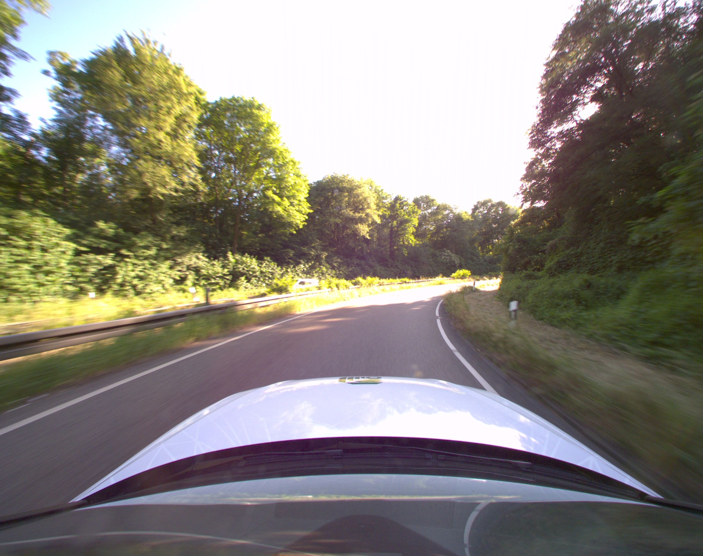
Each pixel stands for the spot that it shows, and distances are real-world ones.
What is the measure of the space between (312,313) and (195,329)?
5202 millimetres

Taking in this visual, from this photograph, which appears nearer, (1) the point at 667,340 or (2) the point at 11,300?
(1) the point at 667,340

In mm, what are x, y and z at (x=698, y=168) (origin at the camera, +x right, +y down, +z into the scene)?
(6339, -1975, 4876)

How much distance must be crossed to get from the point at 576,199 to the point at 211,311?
16.9 meters

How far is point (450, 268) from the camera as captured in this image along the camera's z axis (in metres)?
60.6

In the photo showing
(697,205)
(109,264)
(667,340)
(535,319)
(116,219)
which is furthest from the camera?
(116,219)

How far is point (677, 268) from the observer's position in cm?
715

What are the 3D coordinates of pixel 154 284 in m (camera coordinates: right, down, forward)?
(-13.90, 0.56, 18.08)

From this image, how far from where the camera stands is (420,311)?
463 inches

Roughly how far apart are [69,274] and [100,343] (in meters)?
15.8

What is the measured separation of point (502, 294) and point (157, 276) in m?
23.3

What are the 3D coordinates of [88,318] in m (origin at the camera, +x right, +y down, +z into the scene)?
(-7.59, 1.17, 7.46)

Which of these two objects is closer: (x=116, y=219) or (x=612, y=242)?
(x=612, y=242)

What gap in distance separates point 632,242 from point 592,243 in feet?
17.3

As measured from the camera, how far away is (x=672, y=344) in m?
5.11

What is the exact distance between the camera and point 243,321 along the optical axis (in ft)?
25.1

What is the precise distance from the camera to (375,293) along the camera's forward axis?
21423 mm

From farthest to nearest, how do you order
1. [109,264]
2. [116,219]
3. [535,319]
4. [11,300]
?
[116,219] → [109,264] → [11,300] → [535,319]

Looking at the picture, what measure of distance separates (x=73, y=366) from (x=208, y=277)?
21102 mm

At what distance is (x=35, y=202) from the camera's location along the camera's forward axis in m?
25.1

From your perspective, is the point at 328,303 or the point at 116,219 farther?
the point at 116,219

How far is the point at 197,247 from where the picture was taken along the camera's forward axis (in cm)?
2278

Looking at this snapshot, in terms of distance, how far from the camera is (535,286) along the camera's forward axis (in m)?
13.1
